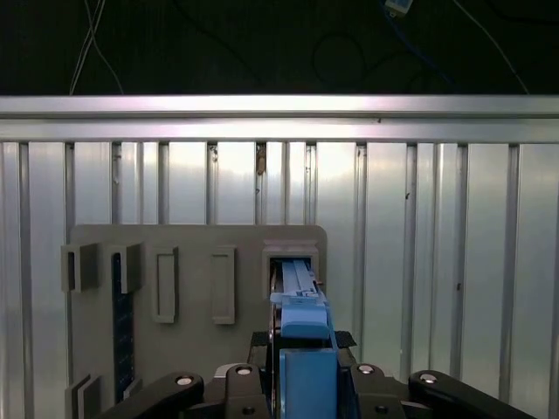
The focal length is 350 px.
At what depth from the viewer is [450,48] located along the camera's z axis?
3.518 feet

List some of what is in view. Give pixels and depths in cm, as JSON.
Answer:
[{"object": "holder", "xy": [193, 261], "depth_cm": 27.6}]

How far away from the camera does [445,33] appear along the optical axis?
1071 millimetres

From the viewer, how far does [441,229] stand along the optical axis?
10.91 inches

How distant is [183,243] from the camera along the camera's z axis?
276 millimetres

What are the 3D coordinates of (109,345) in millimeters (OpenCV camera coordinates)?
(-138, 109, 283)

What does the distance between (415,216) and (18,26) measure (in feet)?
4.759

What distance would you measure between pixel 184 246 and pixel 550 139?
30.0 cm

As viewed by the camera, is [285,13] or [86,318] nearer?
[86,318]

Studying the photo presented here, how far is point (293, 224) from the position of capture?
0.275 metres

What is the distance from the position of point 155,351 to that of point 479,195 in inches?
11.39

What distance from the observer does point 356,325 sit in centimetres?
28.3

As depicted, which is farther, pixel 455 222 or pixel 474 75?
pixel 474 75

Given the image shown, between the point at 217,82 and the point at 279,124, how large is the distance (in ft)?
3.038

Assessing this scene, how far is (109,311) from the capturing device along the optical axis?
0.282m

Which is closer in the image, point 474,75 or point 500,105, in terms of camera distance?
point 500,105

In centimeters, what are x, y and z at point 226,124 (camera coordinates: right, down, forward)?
(-4.1, -7.2, 28.1)

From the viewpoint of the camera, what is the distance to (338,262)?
28.1 cm
